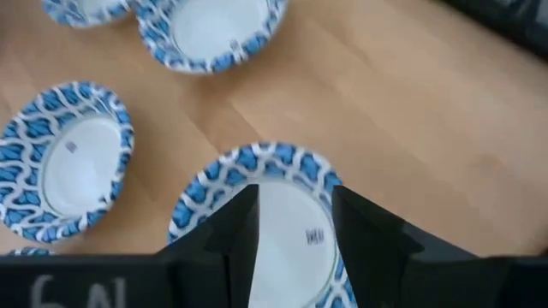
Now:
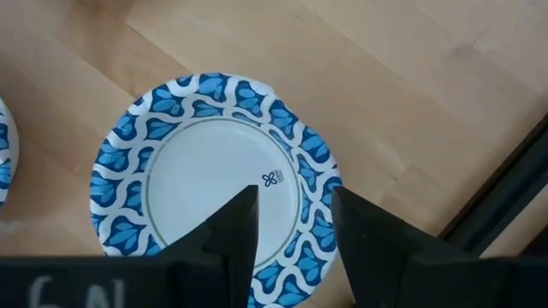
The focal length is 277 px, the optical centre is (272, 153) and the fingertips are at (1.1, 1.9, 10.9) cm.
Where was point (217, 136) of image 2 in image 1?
[278, 193]
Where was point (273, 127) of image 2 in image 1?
[324, 191]
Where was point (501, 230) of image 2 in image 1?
out of view
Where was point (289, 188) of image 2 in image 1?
[328, 247]
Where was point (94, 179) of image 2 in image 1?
[179, 204]
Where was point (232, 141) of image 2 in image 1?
[288, 198]
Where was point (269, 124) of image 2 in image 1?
[320, 189]
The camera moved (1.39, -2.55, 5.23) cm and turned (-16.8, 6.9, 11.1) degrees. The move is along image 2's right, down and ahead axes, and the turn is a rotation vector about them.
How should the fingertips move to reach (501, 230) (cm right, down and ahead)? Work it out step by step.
In image 1: out of view, so can't triangulate
Depth ~ 19.7 cm
Right of the camera ~ 16.5 cm
Down from the camera ~ 5.6 cm
Offset = (right, down, depth) - fingertips = (16.5, 5.6, 19.7) - (1.1, 1.9, 10.9) = (15.4, 3.7, 8.8) cm
Between the fingers? no
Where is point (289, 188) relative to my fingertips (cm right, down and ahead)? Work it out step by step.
In image 1: (328, 247)
Lens distortion: small
Corrected for the turn = (328, 247) rotated by (16.8, -6.9, -11.1) degrees = (300, 153)
Parallax in y = 153 - 188 = -35 px
Pixels from centre = 153 - 153 = 0 px
Depth = (focal length * move down - pixels from centre * move ahead) / parallax = (277 * (-2.55) - 0 * 5.23) / (-35) = (-706.35 - 0) / (-35) = -706.35 / (-35) = 20.2 cm
Right of the camera = (x - centre x) * depth / focal length = (289 - 272) * 20.2 / 277 = 1.2 cm
Down from the camera = (y - centre y) * depth / focal length = (188 - 153) * 20.2 / 277 = 2.6 cm
Offset = (right, down, depth) - fingertips = (1.2, 2.6, 20.2) - (1.1, 1.9, 10.9) = (0.1, 0.7, 9.3) cm
Between the fingers? no
